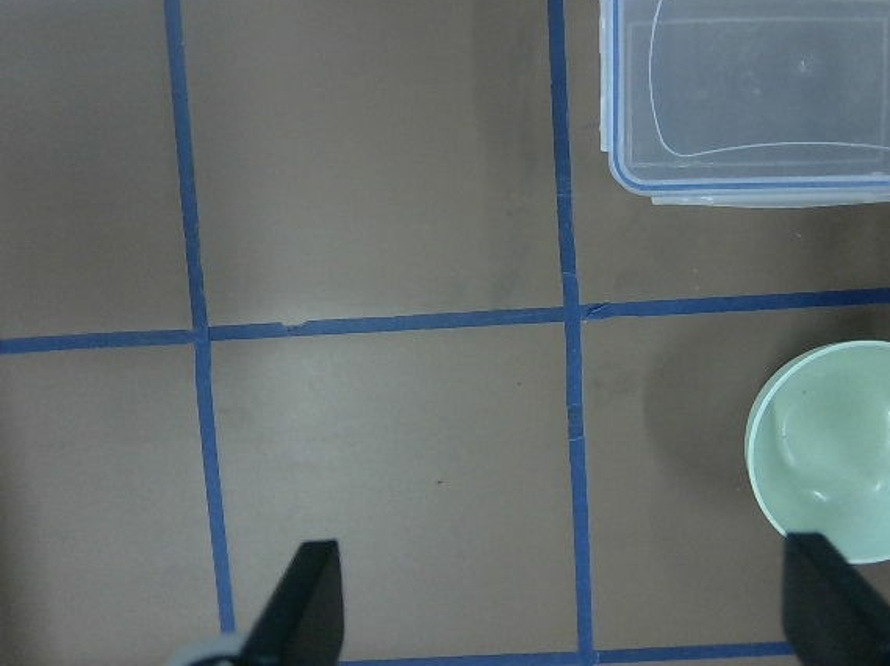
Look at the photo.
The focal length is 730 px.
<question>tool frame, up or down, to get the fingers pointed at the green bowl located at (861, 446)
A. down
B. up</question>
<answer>A</answer>
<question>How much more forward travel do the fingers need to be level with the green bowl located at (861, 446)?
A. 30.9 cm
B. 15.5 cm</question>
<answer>A</answer>
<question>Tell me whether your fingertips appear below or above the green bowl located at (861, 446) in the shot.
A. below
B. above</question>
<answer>A</answer>
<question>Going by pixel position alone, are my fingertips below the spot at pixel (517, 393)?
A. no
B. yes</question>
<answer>B</answer>
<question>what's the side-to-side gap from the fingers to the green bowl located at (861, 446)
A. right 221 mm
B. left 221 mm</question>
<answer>A</answer>
